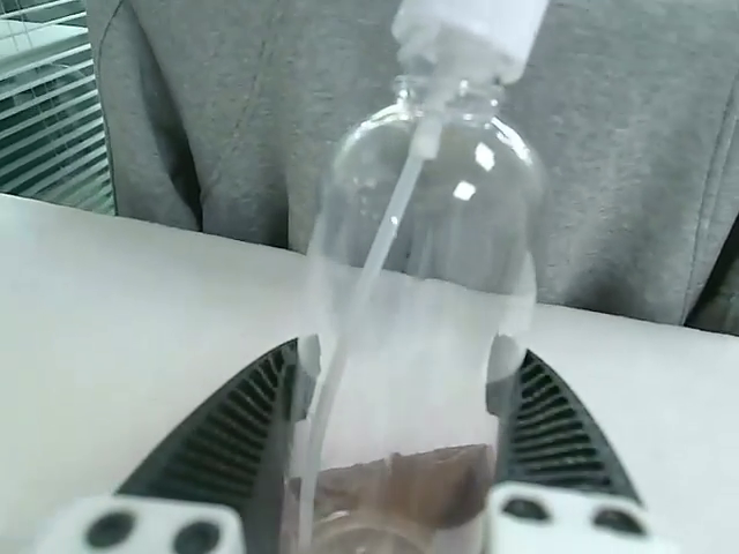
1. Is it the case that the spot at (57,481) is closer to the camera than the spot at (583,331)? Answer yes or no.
Yes.
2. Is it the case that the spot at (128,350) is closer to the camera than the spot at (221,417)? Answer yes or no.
No.
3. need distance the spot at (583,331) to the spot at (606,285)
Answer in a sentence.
The real-world distance between the spot at (583,331) and the spot at (606,285) is approximately 31mm.
